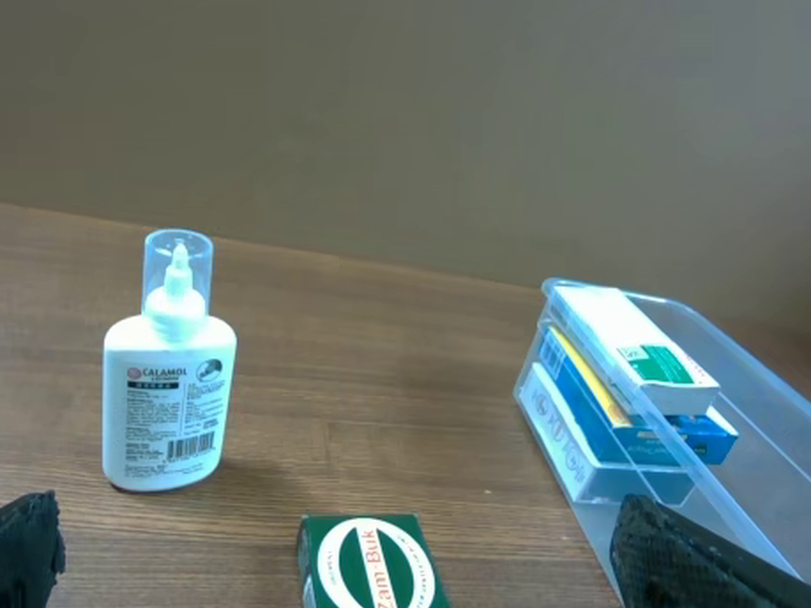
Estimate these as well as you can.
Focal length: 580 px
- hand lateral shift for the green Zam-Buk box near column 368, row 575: 0.014m right
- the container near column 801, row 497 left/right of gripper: right
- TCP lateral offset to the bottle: 0.078m left
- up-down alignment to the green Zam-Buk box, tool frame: 0.148m down
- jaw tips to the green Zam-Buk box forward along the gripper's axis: 0.113m
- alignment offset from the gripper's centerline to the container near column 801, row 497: 0.280m right, then 0.176m down
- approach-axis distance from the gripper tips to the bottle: 0.160m
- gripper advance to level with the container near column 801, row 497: 0.192m
